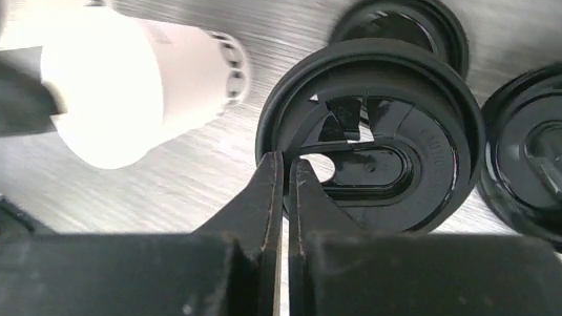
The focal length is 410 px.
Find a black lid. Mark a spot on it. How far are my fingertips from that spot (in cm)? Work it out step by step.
Where the fingertips would meet: pixel (286, 169), depth ≈ 14.9 cm
Black lid: pixel (406, 15), depth ≈ 23.3 cm
Ahead = object depth - fingertip depth = 23.3 - 14.9 = 8.4 cm
Right of the fingertips ≈ 6.6 cm
Down from the fingertips ≈ -7.7 cm
Distance = √(ahead² + right² + down²) = √(8.4² + 6.6² + (-7.7)²) = 13.2 cm
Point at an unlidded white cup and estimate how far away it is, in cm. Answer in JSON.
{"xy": [132, 82], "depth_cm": 21.2}
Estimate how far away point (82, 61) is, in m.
0.227
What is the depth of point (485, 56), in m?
0.234
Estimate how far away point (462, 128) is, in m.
0.143
